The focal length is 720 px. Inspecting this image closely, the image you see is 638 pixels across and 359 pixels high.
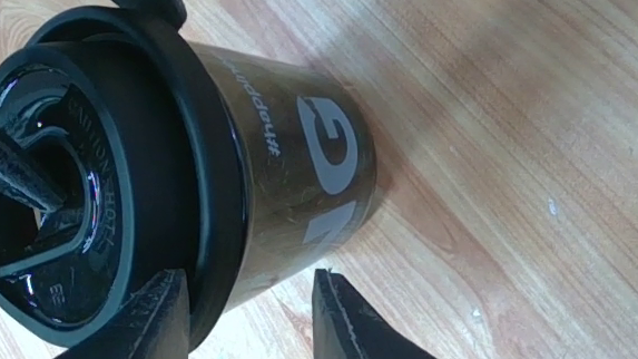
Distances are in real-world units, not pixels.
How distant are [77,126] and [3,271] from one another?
0.045m

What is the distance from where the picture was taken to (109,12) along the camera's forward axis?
16.1cm

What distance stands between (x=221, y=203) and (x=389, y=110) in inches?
3.92

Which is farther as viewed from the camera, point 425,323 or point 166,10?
point 425,323

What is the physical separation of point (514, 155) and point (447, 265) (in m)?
0.040

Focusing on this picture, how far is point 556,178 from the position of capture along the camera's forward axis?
0.688 ft

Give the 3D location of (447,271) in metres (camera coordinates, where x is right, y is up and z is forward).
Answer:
(0.039, -0.029, 0.229)

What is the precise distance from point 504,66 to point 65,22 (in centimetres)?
12.3

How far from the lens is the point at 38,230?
0.172m

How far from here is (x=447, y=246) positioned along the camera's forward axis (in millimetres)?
228

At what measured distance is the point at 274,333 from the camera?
10.49 inches

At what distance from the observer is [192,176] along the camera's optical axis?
150mm

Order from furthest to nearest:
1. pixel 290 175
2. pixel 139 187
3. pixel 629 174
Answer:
1. pixel 629 174
2. pixel 290 175
3. pixel 139 187

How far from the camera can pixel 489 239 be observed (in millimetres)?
221

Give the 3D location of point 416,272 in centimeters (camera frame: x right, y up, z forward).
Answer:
(3.1, -3.0, 23.4)

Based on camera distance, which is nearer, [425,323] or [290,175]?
[290,175]

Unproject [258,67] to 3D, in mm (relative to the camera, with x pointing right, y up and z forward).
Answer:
(-17, 30, 195)

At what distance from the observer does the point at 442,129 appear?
226 millimetres

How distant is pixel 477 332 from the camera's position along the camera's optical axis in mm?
225

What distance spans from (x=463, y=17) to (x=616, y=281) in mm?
86

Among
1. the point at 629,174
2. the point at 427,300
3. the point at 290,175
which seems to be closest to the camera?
the point at 290,175

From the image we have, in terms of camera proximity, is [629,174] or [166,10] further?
[629,174]

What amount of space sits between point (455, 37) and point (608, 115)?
0.160 feet
